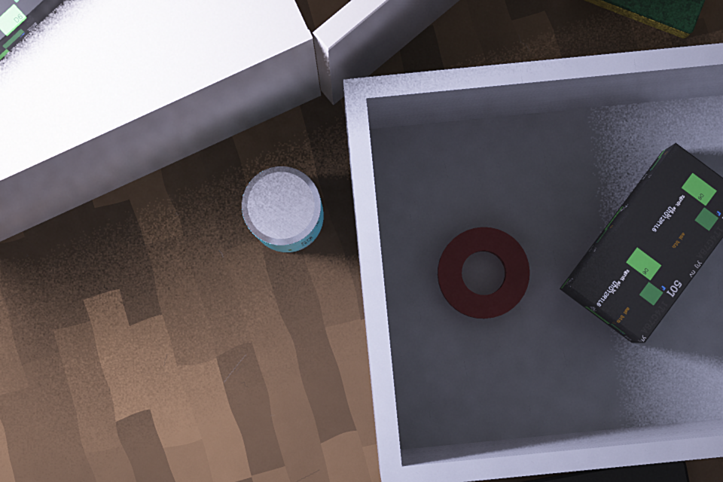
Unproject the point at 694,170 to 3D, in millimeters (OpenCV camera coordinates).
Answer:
(231, -49, 1600)

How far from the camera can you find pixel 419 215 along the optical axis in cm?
167.5

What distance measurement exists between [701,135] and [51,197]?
475 mm

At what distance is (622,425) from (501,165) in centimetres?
20.8

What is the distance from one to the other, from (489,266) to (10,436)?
36.8 centimetres

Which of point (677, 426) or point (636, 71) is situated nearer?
point (636, 71)

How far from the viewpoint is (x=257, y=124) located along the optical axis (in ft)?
5.51

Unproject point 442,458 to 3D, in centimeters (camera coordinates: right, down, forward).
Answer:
(5.3, 14.1, 150.2)

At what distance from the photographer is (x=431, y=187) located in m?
1.68

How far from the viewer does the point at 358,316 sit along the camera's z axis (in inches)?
65.95

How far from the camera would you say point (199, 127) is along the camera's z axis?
1.54 metres

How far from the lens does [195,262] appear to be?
167.7 cm

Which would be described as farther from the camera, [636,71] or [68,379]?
[68,379]

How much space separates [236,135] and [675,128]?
320 mm

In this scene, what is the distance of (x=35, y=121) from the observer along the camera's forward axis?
1360 millimetres

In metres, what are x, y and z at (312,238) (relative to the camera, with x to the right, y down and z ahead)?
(-0.034, -0.002, 1.638)

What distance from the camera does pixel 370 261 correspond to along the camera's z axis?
145.7 cm

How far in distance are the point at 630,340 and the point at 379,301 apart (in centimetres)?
27.5

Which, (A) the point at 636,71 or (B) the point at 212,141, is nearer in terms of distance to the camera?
(A) the point at 636,71

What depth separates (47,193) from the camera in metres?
1.52

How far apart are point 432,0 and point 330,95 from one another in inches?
4.69
